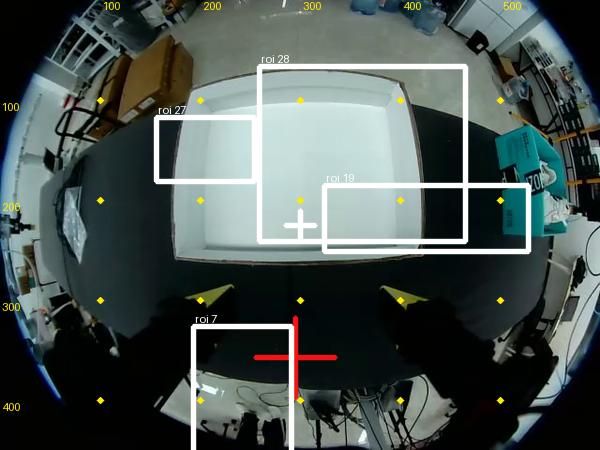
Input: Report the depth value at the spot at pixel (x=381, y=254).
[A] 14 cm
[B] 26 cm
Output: [B]
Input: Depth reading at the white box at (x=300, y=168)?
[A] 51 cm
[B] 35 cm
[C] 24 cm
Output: [B]
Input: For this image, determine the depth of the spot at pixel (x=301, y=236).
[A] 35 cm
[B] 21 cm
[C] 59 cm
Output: [A]
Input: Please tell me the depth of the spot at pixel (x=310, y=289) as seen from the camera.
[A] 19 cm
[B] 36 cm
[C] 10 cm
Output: [B]
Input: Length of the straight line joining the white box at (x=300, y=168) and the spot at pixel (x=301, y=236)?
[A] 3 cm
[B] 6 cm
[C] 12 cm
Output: [C]
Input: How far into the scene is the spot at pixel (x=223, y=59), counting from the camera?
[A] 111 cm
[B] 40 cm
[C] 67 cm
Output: [A]
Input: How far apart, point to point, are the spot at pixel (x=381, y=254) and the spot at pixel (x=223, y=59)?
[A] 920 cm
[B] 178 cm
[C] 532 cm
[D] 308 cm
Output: [B]
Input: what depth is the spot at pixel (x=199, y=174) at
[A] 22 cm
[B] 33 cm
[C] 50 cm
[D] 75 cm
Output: [B]
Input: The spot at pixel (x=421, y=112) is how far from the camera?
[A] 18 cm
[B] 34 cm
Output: [B]
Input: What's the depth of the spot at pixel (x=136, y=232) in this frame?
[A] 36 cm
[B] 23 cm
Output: [A]
